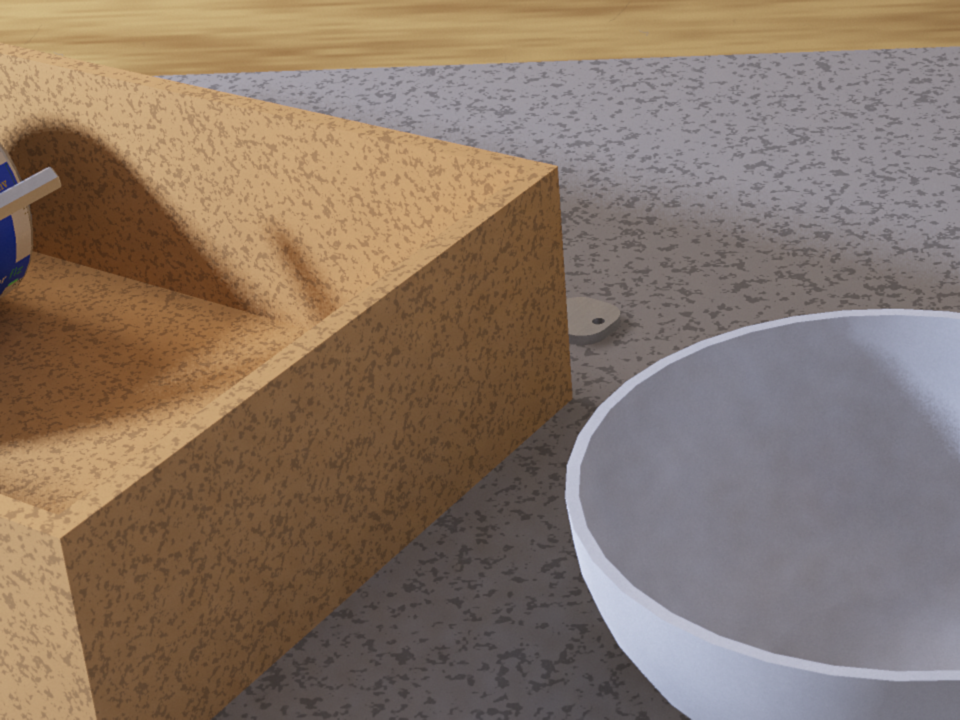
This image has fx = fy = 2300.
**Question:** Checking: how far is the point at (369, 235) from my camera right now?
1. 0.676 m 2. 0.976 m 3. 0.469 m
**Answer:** 1

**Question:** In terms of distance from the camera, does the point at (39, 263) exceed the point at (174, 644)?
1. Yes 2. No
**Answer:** 1

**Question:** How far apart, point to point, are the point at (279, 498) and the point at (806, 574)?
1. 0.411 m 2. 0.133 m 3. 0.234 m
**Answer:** 2

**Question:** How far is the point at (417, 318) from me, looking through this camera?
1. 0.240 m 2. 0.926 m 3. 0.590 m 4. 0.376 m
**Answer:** 3

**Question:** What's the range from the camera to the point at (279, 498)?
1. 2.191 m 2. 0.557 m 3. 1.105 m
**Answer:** 2

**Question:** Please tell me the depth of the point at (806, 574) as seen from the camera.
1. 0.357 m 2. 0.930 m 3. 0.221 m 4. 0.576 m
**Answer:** 4

